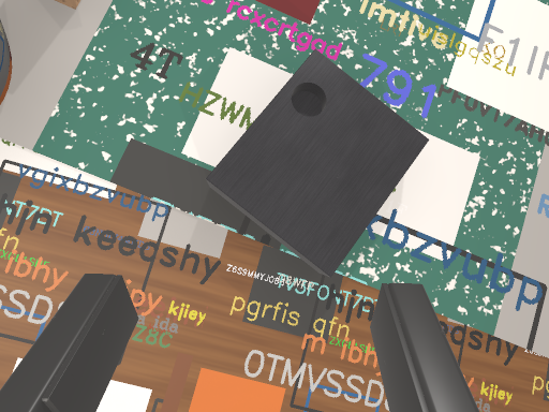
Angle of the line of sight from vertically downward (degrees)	9
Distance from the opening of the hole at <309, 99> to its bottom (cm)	1
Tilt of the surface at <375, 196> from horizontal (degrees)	0
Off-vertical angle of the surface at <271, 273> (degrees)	90
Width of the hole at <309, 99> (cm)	2
